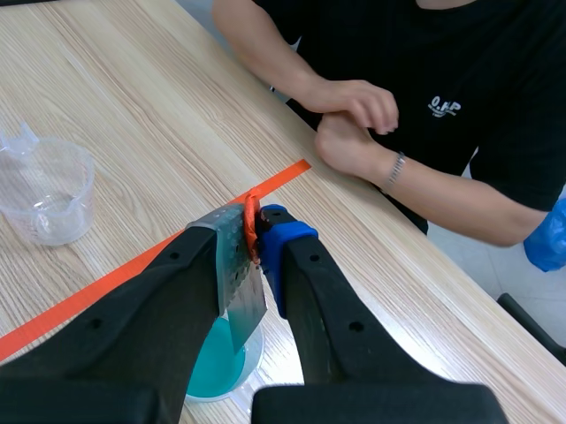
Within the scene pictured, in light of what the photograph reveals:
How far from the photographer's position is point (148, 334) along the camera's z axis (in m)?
0.070

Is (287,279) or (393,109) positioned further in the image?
(393,109)

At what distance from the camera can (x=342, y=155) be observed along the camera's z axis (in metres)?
0.517

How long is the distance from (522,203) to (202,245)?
49.6cm

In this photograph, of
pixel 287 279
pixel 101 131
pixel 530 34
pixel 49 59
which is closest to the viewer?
pixel 287 279

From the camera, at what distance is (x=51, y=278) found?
1.188 ft

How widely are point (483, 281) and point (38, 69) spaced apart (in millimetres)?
1616

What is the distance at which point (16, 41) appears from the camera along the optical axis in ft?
1.697

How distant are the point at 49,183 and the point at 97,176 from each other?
0.054 m

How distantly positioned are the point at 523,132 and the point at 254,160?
36.2 centimetres

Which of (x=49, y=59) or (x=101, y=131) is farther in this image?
(x=49, y=59)

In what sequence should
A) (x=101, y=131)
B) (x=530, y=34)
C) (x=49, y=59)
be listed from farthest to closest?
(x=49, y=59) > (x=101, y=131) > (x=530, y=34)

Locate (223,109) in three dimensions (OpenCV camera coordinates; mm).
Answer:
(-106, -164, 560)

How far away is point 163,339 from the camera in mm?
77

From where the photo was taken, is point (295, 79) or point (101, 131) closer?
point (101, 131)

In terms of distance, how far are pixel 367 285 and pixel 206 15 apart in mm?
735

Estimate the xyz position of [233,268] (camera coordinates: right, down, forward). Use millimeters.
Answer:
(-18, 19, 117)

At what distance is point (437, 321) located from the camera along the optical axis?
18.05 inches

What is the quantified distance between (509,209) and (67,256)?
551 mm

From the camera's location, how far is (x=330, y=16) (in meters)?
0.514

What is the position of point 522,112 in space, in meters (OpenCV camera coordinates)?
(0.295, -0.124, 0.432)

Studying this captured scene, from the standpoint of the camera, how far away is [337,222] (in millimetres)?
501

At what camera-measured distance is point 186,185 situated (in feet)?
1.532
